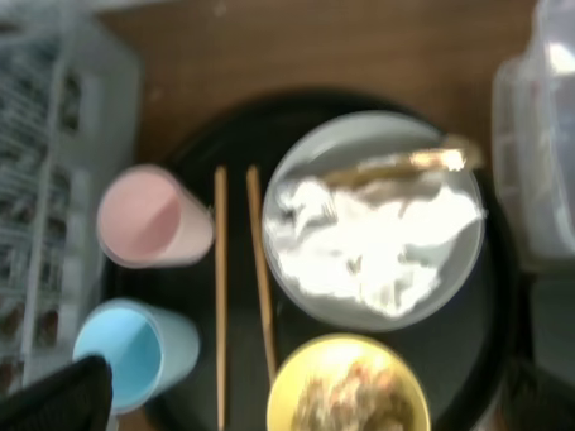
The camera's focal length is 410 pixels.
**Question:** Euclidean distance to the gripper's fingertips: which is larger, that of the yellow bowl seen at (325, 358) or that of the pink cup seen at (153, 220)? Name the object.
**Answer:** The pink cup

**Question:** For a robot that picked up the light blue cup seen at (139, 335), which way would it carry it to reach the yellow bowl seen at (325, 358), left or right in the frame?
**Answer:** Right

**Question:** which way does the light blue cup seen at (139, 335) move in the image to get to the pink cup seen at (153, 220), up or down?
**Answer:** Up

